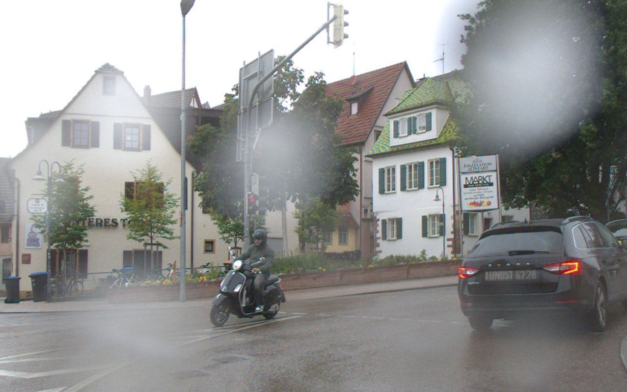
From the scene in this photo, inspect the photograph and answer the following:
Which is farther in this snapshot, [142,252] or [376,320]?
[142,252]

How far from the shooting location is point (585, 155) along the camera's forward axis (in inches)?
1262

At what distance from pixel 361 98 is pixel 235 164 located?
133 ft

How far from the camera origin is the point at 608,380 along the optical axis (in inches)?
293

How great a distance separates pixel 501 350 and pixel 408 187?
140 ft

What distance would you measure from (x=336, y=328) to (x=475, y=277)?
2.83 metres

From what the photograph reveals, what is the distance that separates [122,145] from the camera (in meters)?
39.7

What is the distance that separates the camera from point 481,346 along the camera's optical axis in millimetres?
9819

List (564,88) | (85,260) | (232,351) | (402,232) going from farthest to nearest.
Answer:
(402,232)
(85,260)
(564,88)
(232,351)

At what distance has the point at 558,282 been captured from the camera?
986 cm

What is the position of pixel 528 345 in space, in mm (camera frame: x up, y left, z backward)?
(-1722, -2603, -9664)

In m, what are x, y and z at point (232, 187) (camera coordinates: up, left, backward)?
(0.27, 2.74, -26.80)

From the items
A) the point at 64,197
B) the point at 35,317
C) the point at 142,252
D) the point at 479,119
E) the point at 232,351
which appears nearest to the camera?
the point at 232,351

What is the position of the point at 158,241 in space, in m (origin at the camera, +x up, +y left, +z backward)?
(-2.21, 7.84, -39.76)

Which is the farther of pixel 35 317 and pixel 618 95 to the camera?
pixel 618 95

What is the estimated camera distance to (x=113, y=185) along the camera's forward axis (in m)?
39.4

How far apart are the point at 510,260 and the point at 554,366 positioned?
6.65 feet

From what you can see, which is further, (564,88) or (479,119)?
(479,119)

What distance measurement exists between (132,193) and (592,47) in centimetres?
2223

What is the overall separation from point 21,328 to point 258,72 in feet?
32.7

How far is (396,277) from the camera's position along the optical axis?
82.7ft

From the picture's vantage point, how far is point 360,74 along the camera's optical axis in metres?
69.6

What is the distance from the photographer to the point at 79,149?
39085 millimetres
